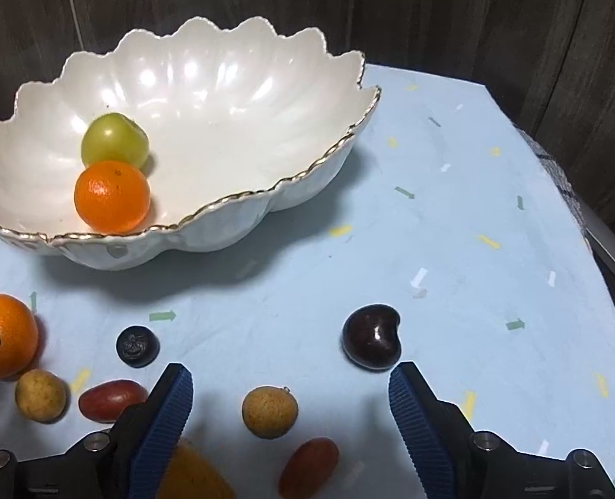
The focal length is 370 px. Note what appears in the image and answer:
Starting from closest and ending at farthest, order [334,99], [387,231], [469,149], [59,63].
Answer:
[387,231] → [334,99] → [469,149] → [59,63]

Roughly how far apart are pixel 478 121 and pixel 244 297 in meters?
0.278

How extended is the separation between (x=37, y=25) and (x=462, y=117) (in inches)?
20.53

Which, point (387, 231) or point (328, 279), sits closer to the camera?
point (328, 279)

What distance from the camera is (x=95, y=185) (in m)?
0.174

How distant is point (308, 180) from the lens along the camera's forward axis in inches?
6.54

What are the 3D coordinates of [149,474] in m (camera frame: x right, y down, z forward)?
(-0.038, 0.054, 0.070)

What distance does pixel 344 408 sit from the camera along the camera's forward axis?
152 millimetres

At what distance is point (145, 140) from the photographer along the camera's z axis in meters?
0.219

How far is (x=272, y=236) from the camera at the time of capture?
21.4 centimetres

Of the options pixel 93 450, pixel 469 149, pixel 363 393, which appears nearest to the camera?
pixel 93 450

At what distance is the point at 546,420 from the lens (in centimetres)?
14.2

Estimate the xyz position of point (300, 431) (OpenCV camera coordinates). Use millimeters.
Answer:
(-2, 79, 144)

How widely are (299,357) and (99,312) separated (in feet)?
0.367

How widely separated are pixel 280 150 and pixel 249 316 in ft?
0.428

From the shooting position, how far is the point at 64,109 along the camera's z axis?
25.2cm

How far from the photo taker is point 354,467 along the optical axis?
0.134 meters

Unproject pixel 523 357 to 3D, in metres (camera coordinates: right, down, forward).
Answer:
(0.117, 0.056, 0.166)

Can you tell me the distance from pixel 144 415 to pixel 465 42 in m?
0.506

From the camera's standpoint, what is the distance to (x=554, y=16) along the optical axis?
264 mm

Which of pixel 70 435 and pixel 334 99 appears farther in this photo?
pixel 334 99

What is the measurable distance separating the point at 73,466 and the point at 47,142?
0.278 meters

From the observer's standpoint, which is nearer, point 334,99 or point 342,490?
point 342,490
